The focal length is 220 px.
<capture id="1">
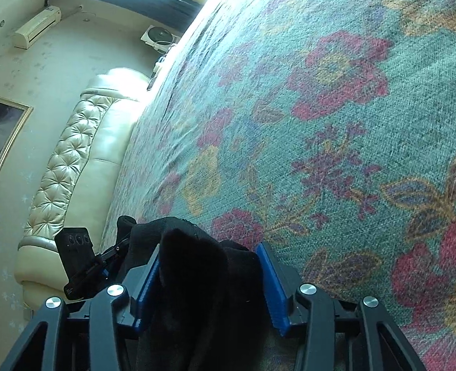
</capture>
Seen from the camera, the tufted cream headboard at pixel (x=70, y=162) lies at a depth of 1208mm.
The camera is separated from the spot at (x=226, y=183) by 186mm.
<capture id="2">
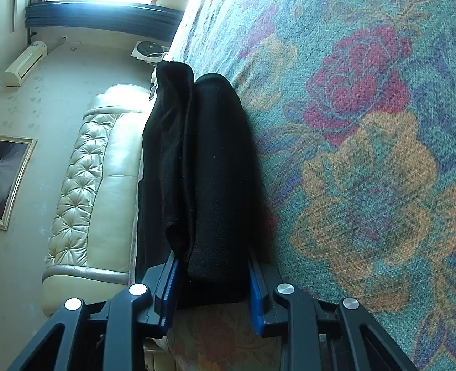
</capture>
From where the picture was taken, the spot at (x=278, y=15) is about 142mm away.
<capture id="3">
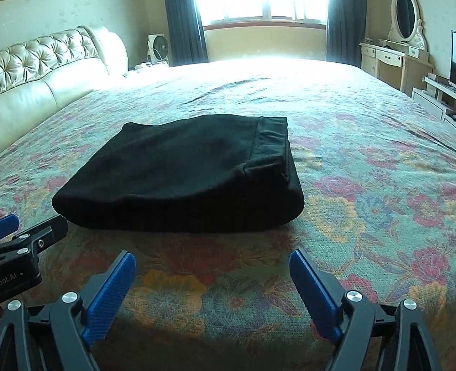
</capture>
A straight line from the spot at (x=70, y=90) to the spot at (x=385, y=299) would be 1602mm long.
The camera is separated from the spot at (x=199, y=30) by 2383mm.
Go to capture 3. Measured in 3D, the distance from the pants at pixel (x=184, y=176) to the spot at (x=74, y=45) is 1655mm.
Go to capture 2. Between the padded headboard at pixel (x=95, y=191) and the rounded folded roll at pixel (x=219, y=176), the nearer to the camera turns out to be the rounded folded roll.
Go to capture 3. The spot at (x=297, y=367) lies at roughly 118mm from the camera.
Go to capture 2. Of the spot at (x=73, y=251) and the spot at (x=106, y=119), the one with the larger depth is the spot at (x=106, y=119).
